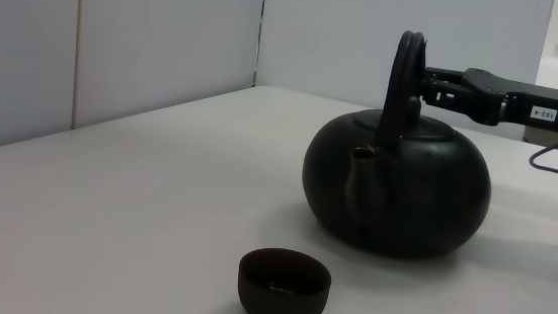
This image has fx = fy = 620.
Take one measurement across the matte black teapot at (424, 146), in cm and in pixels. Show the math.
Actual span ≈ 16.1 cm
Edges: (348, 242), (484, 72)
Span in the image = √((484 - 348)² + (242 - 72)²) = 218 px
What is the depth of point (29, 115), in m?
0.609
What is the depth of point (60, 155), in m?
0.578
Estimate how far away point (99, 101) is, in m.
0.693
